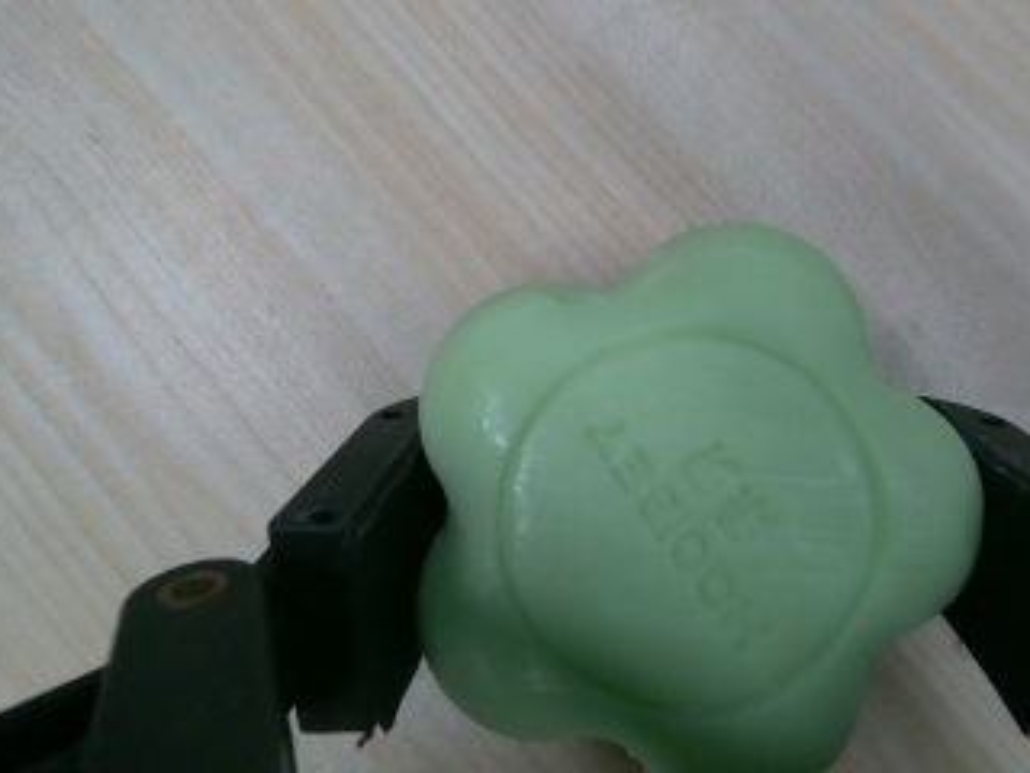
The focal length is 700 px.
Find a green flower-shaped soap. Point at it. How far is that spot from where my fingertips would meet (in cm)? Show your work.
Where the fingertips would meet: at (665, 426), depth ~ 11.2 cm
Green flower-shaped soap: at (712, 526), depth ~ 6.4 cm
Ahead = object depth - fingertip depth = 6.4 - 11.2 = -4.8 cm
Right of the fingertips ~ 0.1 cm
Down from the fingertips ~ 0.6 cm
Total distance = sqrt(ahead**2 + right**2 + down**2) = sqrt((-4.8)**2 + 0.1**2 + 0.6**2) = 4.8 cm
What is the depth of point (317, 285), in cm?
11.1
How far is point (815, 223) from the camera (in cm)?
11.1
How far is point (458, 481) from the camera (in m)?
0.068
